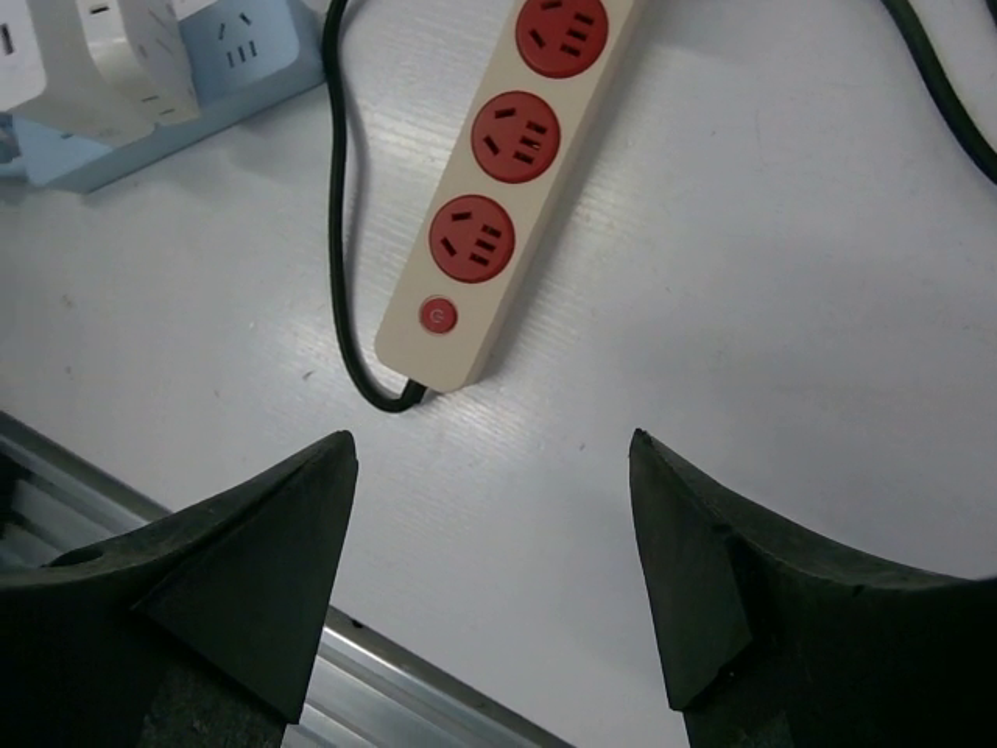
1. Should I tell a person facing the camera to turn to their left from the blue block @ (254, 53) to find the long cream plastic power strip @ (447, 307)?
yes
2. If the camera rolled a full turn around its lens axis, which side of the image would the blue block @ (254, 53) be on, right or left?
left
